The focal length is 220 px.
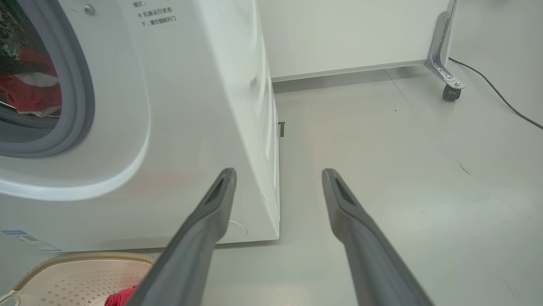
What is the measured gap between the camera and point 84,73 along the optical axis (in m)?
0.202

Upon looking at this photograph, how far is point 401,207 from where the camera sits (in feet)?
1.512

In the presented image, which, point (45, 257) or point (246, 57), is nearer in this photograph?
point (246, 57)

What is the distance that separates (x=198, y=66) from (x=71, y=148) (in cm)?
22.5

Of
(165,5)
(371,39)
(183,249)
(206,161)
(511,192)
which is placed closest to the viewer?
(183,249)

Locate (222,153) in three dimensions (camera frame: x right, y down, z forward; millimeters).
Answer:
(-56, 0, 253)

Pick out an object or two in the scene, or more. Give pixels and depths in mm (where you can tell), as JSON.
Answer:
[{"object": "washing machine", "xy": [198, 105], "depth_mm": 208}, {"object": "black cable", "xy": [512, 108]}, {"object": "caster", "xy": [452, 90], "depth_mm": 672}]

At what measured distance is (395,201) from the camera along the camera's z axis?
474mm

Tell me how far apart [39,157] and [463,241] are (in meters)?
0.688

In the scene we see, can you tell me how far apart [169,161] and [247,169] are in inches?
3.67

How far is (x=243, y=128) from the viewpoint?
0.236 metres

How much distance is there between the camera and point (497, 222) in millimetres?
405

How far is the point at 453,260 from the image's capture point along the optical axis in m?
0.373

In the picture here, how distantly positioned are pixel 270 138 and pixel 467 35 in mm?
1215

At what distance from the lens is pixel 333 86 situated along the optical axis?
2.841 ft

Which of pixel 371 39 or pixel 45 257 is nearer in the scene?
pixel 45 257

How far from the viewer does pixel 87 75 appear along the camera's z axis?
0.204 metres

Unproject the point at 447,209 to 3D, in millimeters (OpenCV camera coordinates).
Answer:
(358, 114, 443)
